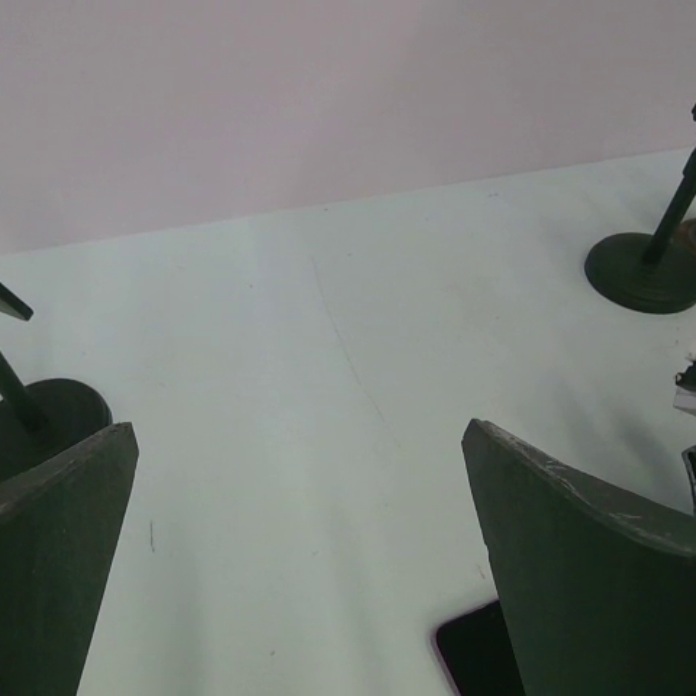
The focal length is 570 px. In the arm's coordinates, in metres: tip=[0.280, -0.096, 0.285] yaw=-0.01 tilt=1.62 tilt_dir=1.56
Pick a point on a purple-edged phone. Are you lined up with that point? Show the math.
Purple-edged phone: pixel (470, 653)
Spot straight below the gripper: (330, 675)
Error right in the picture ≈ 0.089 m
Error up in the picture ≈ 0.010 m
Picture right, in the arm's axes = (cos(yaw), sin(yaw)) = (cos(-0.01), sin(-0.01)) = (1.000, -0.010)
Picture up, in the arm's axes = (-sin(yaw), cos(yaw)) = (0.010, 1.000)
Move = error right * picture right + error up * picture up = 0.089 * (1.000, -0.010) + 0.010 * (0.010, 1.000) = (0.089, 0.009) m
Target = tip + move = (0.280, -0.096) + (0.089, 0.009) = (0.369, -0.087) m
Distance to move = sqrt(0.089^2 + 0.009^2) = 0.089 m
Lined up (within 0.02 m)? 0.089 >= 0.02, so no
